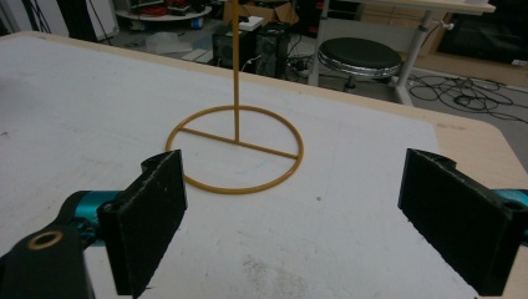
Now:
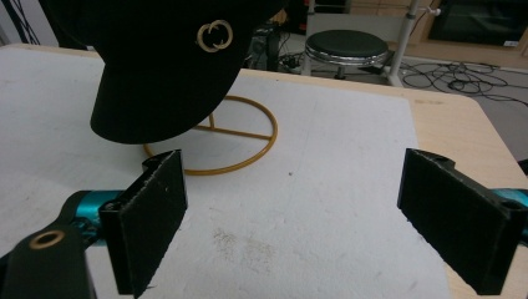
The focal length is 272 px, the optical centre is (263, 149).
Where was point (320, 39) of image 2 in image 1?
[333, 46]
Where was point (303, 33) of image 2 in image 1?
[313, 36]
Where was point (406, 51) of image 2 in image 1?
[415, 63]
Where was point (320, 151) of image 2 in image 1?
[348, 175]
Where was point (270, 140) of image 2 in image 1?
[297, 159]
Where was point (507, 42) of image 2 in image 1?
[515, 61]
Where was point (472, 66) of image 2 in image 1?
[479, 82]
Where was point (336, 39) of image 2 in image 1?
[350, 47]
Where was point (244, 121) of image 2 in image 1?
[269, 136]
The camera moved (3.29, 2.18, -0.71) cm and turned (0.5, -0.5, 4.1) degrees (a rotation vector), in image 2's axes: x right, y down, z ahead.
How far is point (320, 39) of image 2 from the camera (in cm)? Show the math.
Match in image 1: (333, 46)
Lens distortion: small
Without the rotation = (333, 46) rotated by (-0.5, 0.5, -4.1) degrees = (328, 44)
Shift in x = 328 - 320 = 8 px, too small to triangulate
Estimated depth: about 108.2 cm
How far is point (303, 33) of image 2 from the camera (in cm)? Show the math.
Match in image 1: (313, 36)
Lens distortion: small
Without the rotation = (313, 36) rotated by (-0.5, 0.5, -4.1) degrees = (307, 35)
Shift in x = 307 - 303 = 4 px, too small to triangulate
Estimated depth: about 265.8 cm
